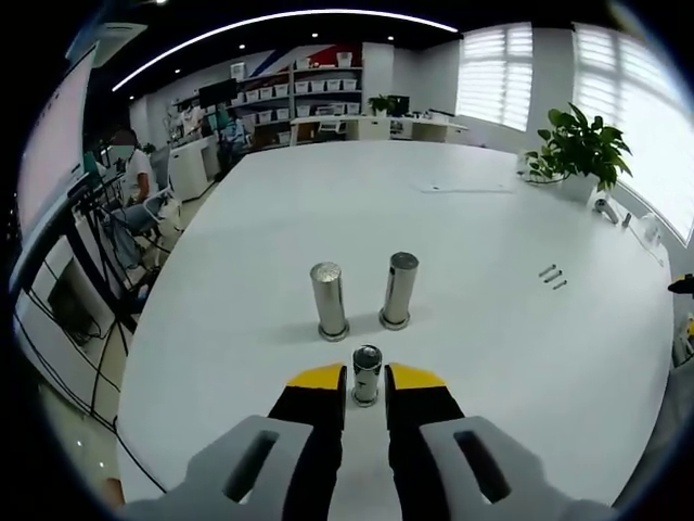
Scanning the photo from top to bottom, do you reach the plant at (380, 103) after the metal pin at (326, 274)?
no

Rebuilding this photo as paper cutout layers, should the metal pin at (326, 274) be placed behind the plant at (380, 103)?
no

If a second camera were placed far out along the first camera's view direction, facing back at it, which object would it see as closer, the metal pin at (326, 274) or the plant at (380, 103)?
the plant

